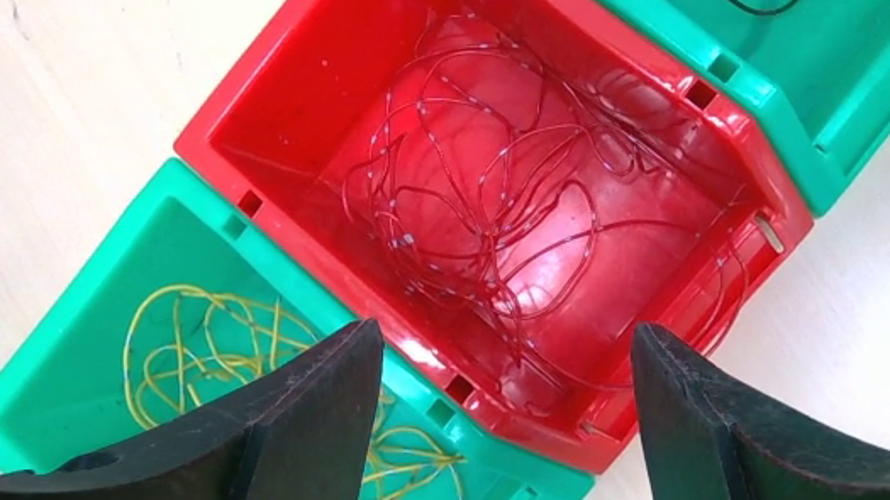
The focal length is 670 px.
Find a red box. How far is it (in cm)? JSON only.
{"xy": [426, 27], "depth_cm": 26.7}
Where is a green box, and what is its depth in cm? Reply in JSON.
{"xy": [53, 405], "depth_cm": 23.4}
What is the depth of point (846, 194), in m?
0.26
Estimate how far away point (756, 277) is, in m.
0.22
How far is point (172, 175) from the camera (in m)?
0.22
